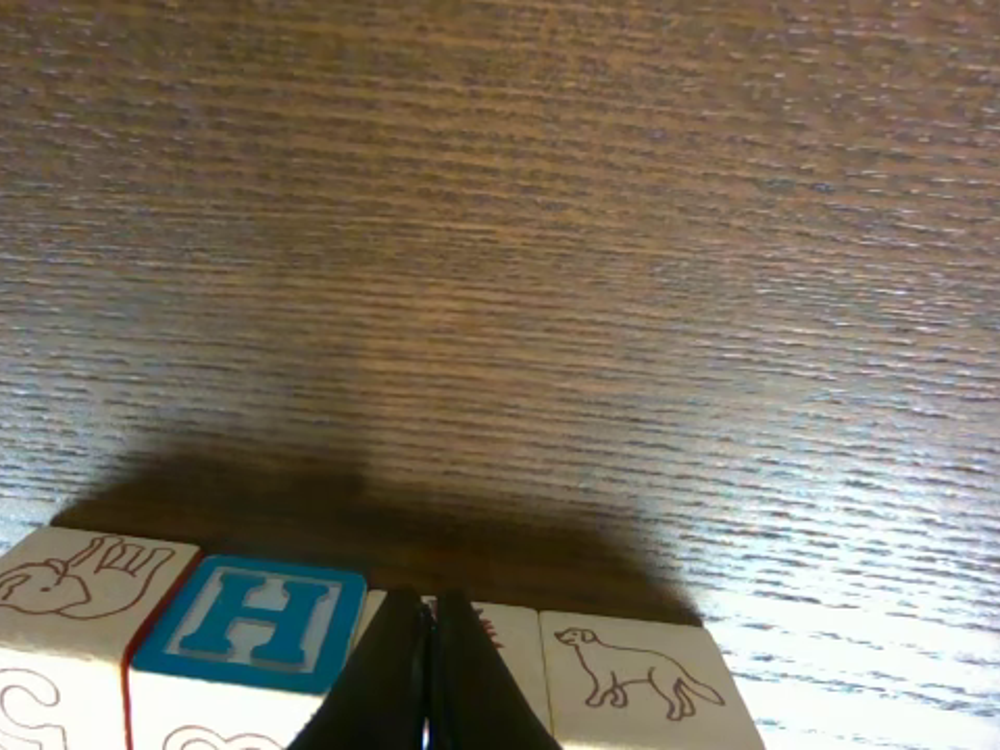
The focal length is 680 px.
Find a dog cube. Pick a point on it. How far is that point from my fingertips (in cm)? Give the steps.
Where the fingertips would meet: at (421, 620), depth ≈ 9.5 cm
Dog cube: at (644, 694), depth ≈ 10.1 cm
Ahead = object depth − fingertip depth = 10.1 − 9.5 = 0.6 cm
Right of the fingertips ≈ 3.4 cm
Down from the fingertips ≈ 1.4 cm
Distance = √(ahead² + right² + down²) = √(0.6² + 3.4² + 1.4²) = 3.7 cm
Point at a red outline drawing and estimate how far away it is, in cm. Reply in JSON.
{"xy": [84, 586], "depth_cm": 10.8}
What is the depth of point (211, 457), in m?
0.117
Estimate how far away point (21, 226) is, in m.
0.108
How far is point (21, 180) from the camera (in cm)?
10.6
